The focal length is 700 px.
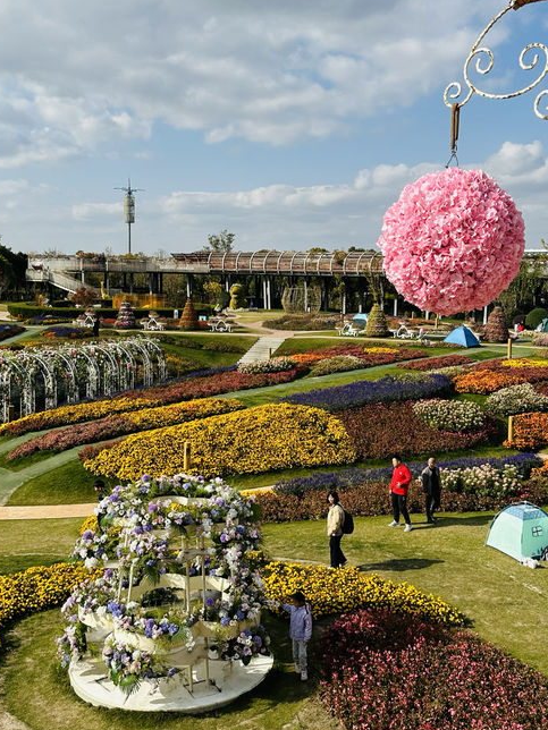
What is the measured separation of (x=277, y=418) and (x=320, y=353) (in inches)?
619

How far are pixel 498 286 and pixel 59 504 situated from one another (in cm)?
1688

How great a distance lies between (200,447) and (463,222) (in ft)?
56.7

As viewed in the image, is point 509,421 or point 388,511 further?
point 509,421

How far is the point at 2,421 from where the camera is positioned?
28.8 meters

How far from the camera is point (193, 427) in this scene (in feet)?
74.0

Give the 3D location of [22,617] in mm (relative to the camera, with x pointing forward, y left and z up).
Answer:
(11025, 3849, -3855)

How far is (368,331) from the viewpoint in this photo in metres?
46.8

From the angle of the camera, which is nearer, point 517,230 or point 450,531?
point 517,230

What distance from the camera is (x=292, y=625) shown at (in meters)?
8.94

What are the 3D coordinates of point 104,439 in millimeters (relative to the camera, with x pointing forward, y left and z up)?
(23310, 5538, -2426)

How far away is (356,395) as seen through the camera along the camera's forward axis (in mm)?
25479

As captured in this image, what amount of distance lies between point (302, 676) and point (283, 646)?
1.04 m

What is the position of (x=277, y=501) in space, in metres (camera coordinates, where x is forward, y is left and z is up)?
(17.54, -0.09, -3.38)

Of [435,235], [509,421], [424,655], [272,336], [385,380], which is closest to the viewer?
[435,235]

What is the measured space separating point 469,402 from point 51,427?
1495 cm

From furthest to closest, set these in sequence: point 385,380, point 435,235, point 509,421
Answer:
point 385,380, point 509,421, point 435,235

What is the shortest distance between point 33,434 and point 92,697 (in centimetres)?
1766

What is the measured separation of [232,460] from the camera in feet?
68.0

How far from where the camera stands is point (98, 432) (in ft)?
77.0

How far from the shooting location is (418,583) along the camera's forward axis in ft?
38.6

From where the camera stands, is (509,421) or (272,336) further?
(272,336)

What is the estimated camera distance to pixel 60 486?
20.2m
